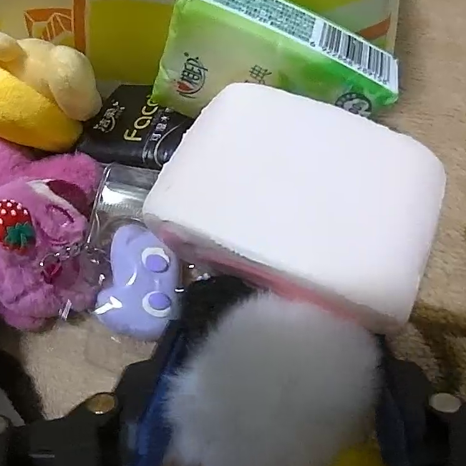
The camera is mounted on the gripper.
[request] If you rotated the image a half turn, which side of the pink bear at (25, 228) would the green tissue pack at (268, 47) be on, right or left?
(A) left
(B) right
[reply] A
[request] Would 'it's to the left of the yellow plush at (20, 91)' be a correct hint for locating the black pack at (138, 128) in this photo?
(A) yes
(B) no
[reply] B
[request] Which side of the frame, right or left, holds the pale pink tissue pack at (307, 190)?
(A) left
(B) right
[reply] B
[request] Suppose a haze effect is added that grows stronger toward the bottom of the picture; which of the pink bear at (25, 228) or the black pack at (138, 128) looks hazier?
(A) the pink bear
(B) the black pack
[reply] A
[request] Moving from the black pack at (138, 128) to the pale pink tissue pack at (307, 190), does the horizontal pixel coordinate increase?
(A) yes
(B) no
[reply] A
[request] If the image were flipped top-to-bottom, would the pink bear at (25, 228) lie to the left or right of the green tissue pack at (268, 47)?
(A) left
(B) right
[reply] A
